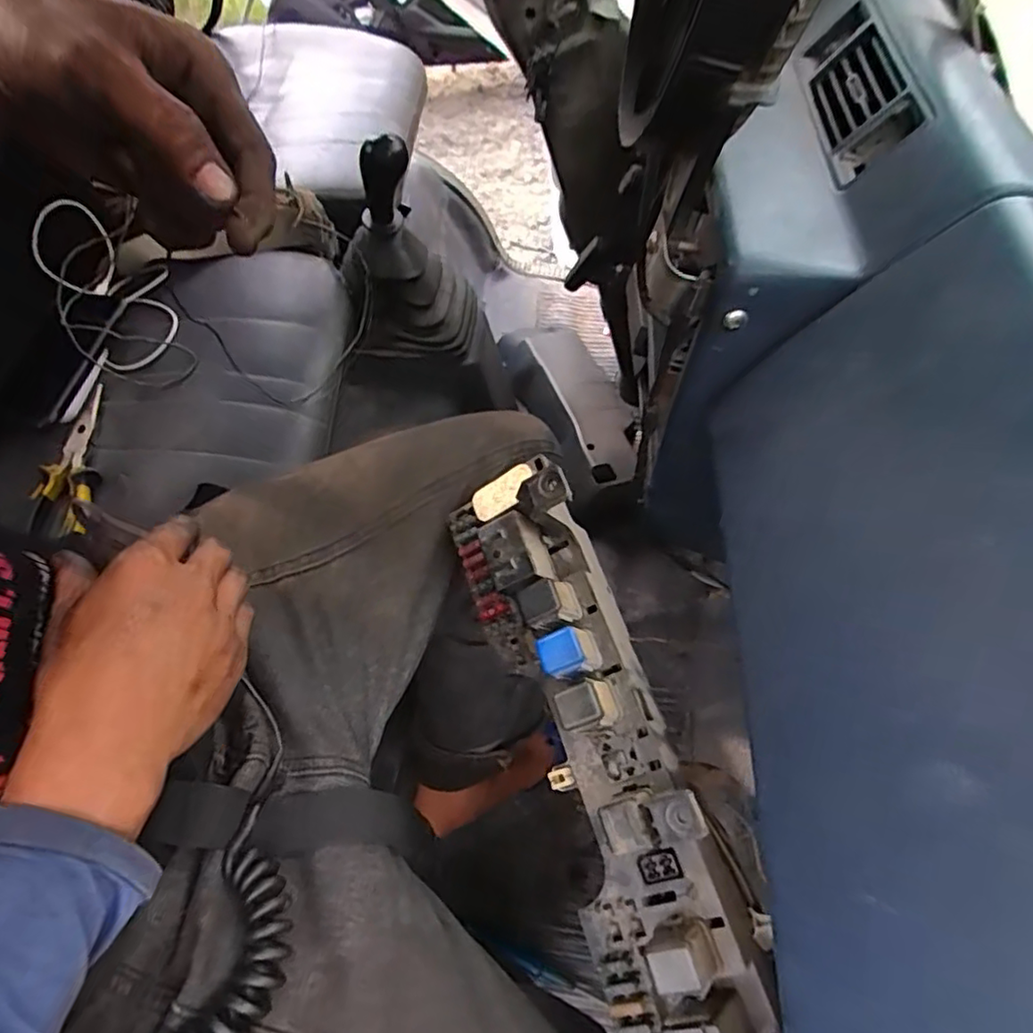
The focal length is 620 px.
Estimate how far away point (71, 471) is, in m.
0.572
